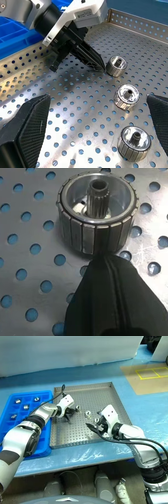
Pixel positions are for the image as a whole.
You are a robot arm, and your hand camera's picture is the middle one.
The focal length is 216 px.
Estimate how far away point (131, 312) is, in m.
0.063
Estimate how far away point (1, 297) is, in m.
0.108
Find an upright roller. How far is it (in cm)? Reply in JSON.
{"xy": [97, 215], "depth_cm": 10.4}
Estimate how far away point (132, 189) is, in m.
0.102
